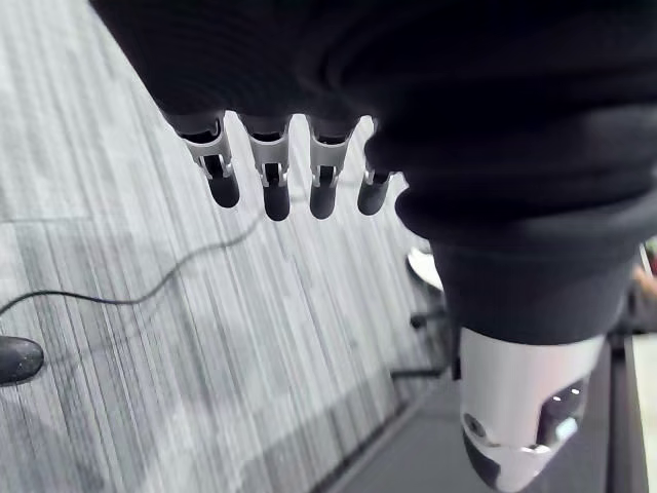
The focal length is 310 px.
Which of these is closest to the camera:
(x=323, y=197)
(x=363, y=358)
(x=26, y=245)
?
(x=323, y=197)

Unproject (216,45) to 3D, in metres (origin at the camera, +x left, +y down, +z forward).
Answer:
(0.024, -0.042, 0.061)

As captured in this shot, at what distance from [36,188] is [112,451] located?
0.464 meters

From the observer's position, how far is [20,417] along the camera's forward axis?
454mm

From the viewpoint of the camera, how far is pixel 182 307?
64.5cm

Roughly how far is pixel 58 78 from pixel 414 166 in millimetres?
792

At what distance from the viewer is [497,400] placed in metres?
0.089

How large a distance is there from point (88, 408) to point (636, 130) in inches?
27.79

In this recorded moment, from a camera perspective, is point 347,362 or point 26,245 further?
point 347,362

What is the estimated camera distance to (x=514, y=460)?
103 mm

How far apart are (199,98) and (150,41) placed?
0.017 metres

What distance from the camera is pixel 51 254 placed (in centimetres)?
52.4

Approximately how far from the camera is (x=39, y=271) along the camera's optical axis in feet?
1.672

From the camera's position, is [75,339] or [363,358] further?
[363,358]

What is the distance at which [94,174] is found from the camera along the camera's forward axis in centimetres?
58.7

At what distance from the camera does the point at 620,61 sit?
0.041 metres

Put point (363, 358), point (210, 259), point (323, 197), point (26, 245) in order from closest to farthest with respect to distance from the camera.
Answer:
1. point (323, 197)
2. point (26, 245)
3. point (210, 259)
4. point (363, 358)

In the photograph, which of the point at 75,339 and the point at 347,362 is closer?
the point at 75,339

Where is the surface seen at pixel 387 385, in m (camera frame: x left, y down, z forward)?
(-0.165, 0.422, 1.014)

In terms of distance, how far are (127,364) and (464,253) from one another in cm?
66.9

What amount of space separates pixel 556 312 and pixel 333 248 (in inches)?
35.78

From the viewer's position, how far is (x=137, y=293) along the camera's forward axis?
1.959 ft

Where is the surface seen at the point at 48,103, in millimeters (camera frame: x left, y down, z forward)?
(517, -275, 550)
